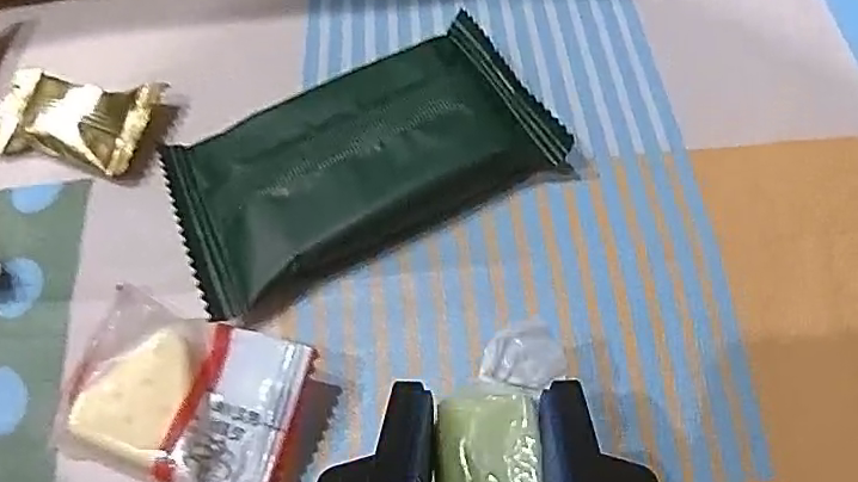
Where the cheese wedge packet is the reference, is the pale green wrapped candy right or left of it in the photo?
Right
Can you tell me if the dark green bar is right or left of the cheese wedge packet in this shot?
Right
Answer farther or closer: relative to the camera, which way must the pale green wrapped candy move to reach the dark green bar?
Farther
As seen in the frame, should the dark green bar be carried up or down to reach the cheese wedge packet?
Down
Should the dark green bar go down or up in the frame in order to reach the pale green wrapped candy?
Down
